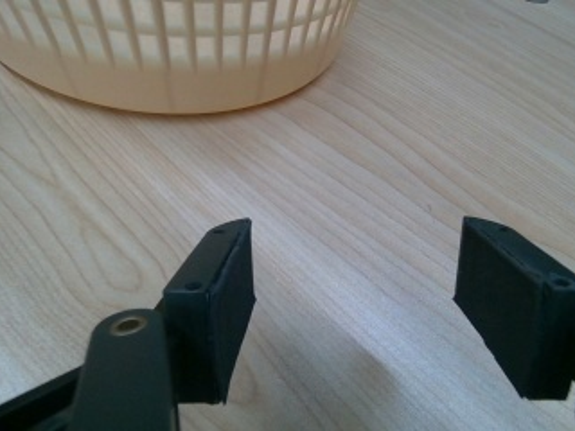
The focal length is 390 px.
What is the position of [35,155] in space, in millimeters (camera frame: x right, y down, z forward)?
(-94, -23, 155)

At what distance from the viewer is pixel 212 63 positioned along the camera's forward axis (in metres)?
0.152

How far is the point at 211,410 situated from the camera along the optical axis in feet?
0.362

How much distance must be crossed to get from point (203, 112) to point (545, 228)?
0.522 feet

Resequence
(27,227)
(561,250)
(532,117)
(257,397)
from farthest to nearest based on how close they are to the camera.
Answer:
(532,117), (561,250), (27,227), (257,397)

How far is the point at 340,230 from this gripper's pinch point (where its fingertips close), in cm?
4.0

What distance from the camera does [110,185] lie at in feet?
0.494

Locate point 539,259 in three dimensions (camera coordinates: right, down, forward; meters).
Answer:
(0.050, 0.009, 0.073)

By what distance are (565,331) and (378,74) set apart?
0.182 meters

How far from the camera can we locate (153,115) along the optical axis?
6.88 inches

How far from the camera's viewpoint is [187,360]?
6.7 centimetres

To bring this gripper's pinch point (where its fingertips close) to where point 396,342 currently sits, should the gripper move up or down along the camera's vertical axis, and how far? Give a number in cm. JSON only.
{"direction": "down", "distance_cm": 3.6}

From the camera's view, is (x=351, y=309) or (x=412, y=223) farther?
(x=412, y=223)

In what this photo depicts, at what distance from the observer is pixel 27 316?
0.120 meters

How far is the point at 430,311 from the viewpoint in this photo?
13.5 cm

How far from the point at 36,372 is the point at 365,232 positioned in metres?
0.112

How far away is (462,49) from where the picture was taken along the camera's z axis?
0.810 feet

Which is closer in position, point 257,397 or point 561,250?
point 257,397

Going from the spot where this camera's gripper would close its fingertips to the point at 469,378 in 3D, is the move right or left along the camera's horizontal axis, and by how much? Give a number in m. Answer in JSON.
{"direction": "right", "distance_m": 0.041}

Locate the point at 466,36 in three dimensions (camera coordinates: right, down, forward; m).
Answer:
(0.123, -0.124, 0.258)

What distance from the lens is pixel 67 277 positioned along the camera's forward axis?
0.421 feet

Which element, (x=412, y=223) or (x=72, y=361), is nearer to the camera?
(x=72, y=361)

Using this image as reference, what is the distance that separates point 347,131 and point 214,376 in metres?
0.141

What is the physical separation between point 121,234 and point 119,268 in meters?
0.013

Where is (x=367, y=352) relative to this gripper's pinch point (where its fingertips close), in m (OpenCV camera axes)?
(0.007, 0.038, 0.013)

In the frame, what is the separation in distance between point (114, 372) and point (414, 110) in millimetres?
189

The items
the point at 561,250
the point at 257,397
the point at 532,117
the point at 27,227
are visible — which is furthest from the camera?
the point at 532,117
